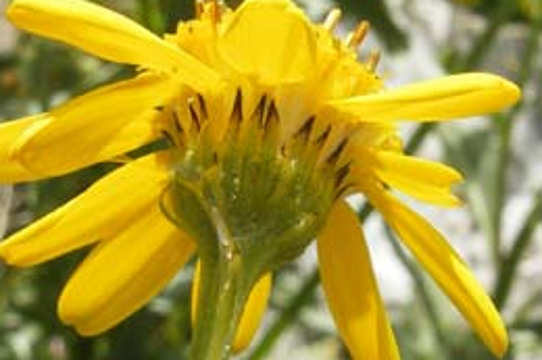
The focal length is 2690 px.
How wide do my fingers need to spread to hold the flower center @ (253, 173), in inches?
0.6 inches
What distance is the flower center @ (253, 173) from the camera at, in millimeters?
220 millimeters
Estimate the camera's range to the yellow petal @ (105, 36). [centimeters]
20.3 centimeters
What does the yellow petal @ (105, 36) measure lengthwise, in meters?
0.016 meters
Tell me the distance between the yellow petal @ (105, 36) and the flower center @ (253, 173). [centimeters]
2.2 centimeters
